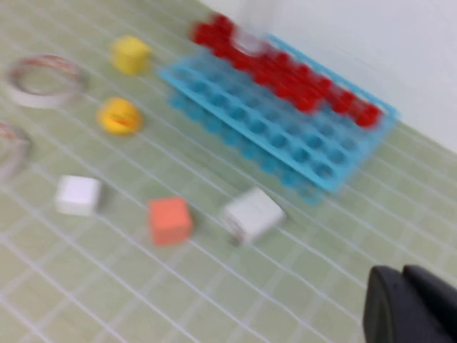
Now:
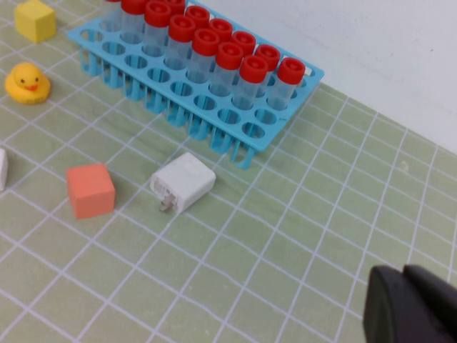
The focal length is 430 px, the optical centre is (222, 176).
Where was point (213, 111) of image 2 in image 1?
[285, 149]
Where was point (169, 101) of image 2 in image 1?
[244, 137]
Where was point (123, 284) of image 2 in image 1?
[192, 310]
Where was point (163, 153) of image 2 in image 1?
[235, 186]
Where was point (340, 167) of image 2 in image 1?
[411, 209]
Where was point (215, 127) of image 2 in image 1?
[286, 164]
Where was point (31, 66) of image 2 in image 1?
[123, 100]
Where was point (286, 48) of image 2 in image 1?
[363, 83]
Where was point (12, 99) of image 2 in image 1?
[106, 130]
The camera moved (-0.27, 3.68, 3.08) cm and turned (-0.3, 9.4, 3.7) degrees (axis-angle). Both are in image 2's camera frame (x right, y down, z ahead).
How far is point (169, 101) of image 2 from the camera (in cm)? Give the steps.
Match in image 1: (244, 137)
Lens distortion: small
Without the rotation = (244, 137) rotated by (0.3, -9.4, -3.7) degrees = (171, 135)
Disparity in y = 135 - 101 = 34 px
Pixels from centre = 135 - 176 = -41 px
Depth = (focal length * move down - pixels from centre * move ahead) / disparity = (430 * 3.68 - (-41) * 3.08) / 34 = (1582.4 - (-126.28)) / 34 = 1708.68 / 34 = 50.3 cm
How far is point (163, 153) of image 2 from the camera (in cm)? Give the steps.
Match in image 1: (235, 186)
Lens distortion: small
Without the rotation = (235, 186) rotated by (0.3, -9.4, -3.7) degrees = (165, 185)
Disparity in y = 185 - 153 = 32 px
Pixels from centre = 185 - 176 = 9 px
Depth = (focal length * move down - pixels from centre * move ahead) / disparity = (430 * 3.68 - 9 * 3.08) / 32 = (1582.4 - 27.72) / 32 = 1554.68 / 32 = 48.6 cm
